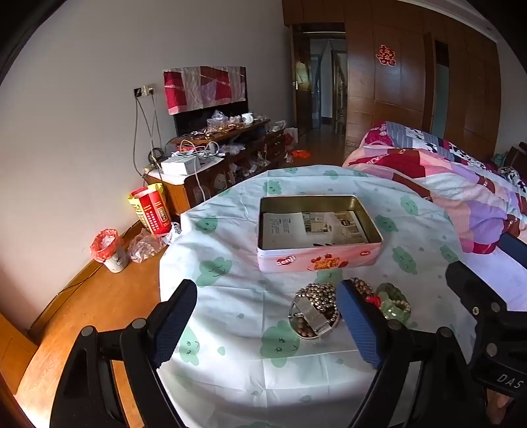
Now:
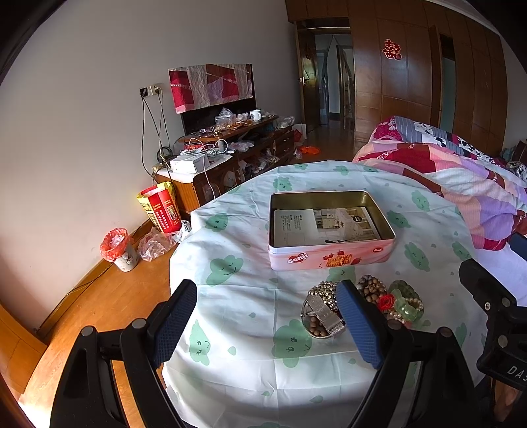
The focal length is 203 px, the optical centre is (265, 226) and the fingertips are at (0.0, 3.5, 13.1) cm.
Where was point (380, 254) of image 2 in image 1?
[368, 257]
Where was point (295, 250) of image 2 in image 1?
[283, 253]
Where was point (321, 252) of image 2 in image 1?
[309, 255]
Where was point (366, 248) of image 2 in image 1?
[354, 251]
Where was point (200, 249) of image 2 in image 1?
[190, 251]
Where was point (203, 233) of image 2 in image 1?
[193, 235]
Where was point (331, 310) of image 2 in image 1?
[318, 312]
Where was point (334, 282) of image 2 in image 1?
[321, 284]
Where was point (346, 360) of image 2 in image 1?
[334, 360]
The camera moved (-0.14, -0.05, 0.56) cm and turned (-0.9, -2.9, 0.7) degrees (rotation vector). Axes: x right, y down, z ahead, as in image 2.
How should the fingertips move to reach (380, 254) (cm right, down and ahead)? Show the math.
Match in image 1: (368, 257)
Lens distortion: too large to triangulate
Estimated depth ≈ 27.4 cm
Right of the camera ≈ 17.7 cm
Down from the camera ≈ 4.2 cm
Offset = (right, down, depth) - fingertips = (17.7, 4.2, 27.4) - (0.0, 3.5, 13.1) = (17.7, 0.7, 14.3) cm
Between the fingers? no
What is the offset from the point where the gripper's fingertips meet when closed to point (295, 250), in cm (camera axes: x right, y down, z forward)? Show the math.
Match in image 1: (283, 253)
Lens distortion: small
Corrected for the turn = (283, 253) rotated by (0.9, 2.9, -0.7) degrees = (294, 250)
Shift in x = 294 - 295 = -1 px, too small to triangulate
Estimated depth ≈ 27.7 cm
Right of the camera = (x - centre x) * depth / focal length = (295 - 265) * 27.7 / 203 = 4.1 cm
Down from the camera = (y - centre y) * depth / focal length = (250 - 226) * 27.7 / 203 = 3.3 cm
Offset = (right, down, depth) - fingertips = (4.1, 3.3, 27.7) - (0.0, 3.5, 13.1) = (4.1, -0.2, 14.6) cm
Between the fingers? no
